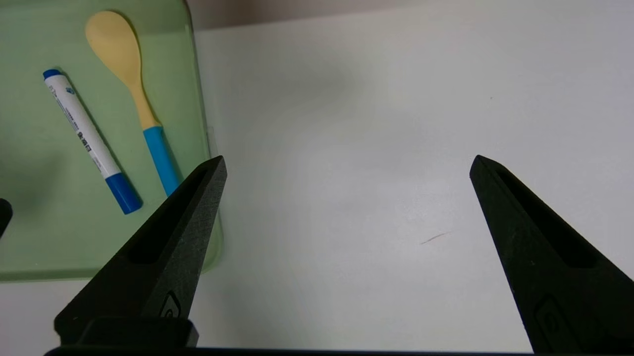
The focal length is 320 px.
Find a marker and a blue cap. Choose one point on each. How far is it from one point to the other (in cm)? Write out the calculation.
Marker: at (56, 80), depth ≈ 28.3 cm
Blue cap: at (122, 189), depth ≈ 29.8 cm
Offset in the image plane ≈ 10.9 cm
Depth offset = 29.8 − 28.3 = 1.5 cm
Straight-line distance = √(offset in the image plane² + depth offset²) = √(10.9² + 1.5²) = 11.0 cm
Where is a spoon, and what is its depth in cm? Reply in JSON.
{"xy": [111, 36], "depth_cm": 27.9}
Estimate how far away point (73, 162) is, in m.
0.312
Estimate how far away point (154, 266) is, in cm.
7.1
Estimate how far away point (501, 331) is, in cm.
30.8
